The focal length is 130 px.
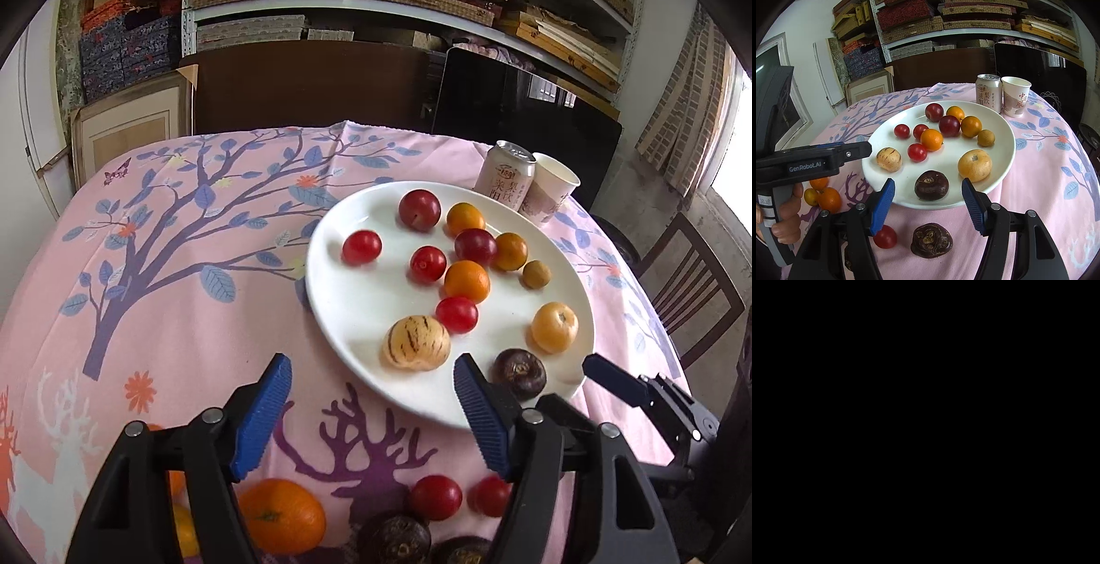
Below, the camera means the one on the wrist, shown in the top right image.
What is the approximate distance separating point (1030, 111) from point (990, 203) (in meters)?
0.305

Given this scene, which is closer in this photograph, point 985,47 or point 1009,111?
point 1009,111

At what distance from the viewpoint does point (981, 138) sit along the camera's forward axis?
19.8 cm

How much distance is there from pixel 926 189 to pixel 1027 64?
1.040 m

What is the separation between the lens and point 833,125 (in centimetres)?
43.9

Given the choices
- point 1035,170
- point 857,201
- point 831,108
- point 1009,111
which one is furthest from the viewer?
point 831,108

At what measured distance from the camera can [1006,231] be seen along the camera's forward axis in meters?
0.051

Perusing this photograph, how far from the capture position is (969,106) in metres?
0.271

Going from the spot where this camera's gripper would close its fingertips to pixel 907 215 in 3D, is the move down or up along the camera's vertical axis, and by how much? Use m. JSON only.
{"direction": "down", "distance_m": 0.051}

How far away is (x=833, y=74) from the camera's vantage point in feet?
3.310

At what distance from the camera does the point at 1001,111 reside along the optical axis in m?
0.274

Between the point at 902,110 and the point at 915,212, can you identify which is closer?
the point at 915,212

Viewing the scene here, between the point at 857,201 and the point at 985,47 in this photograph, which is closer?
the point at 857,201

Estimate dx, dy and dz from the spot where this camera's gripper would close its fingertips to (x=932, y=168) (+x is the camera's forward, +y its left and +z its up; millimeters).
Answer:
(65, -5, 4)

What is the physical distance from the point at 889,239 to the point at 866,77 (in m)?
1.361

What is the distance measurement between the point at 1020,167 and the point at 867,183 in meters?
0.248

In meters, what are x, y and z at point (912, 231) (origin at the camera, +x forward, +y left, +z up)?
(0.135, 0.020, -0.100)

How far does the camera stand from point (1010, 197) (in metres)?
0.136

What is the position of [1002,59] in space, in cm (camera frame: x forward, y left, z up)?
(66.0, -50.5, 60.4)

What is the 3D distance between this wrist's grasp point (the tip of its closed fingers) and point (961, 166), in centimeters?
4.9

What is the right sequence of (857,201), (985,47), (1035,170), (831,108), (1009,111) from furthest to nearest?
(831,108)
(985,47)
(1009,111)
(857,201)
(1035,170)

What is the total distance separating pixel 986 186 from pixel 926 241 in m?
0.085

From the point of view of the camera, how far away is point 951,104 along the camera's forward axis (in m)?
0.294

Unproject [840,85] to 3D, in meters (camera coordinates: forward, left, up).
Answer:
(1.137, 1.015, 0.697)

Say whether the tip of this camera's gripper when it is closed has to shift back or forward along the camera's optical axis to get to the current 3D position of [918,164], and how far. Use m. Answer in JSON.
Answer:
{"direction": "forward", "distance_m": 0.077}

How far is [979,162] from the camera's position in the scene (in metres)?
0.146

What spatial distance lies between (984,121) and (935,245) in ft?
0.734
